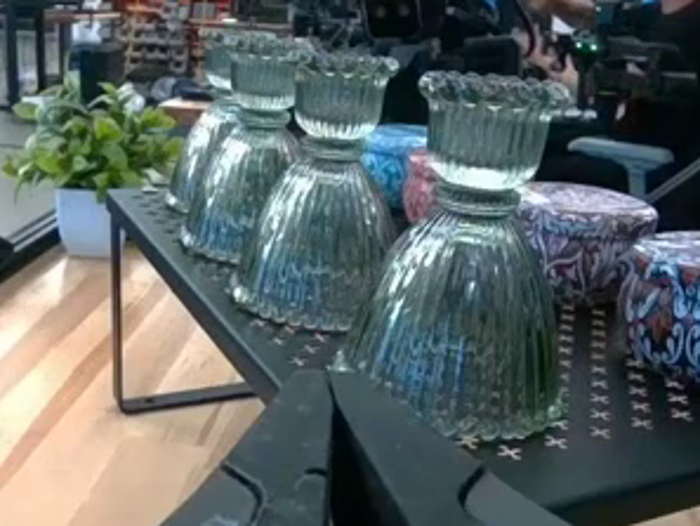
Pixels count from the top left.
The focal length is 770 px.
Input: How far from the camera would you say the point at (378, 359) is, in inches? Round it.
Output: 9
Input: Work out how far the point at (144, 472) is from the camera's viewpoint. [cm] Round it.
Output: 40
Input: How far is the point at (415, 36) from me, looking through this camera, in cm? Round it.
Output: 58
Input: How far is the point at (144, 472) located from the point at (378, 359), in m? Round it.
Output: 0.23
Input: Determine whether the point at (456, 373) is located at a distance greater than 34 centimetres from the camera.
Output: no
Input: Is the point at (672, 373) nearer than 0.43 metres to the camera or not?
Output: yes
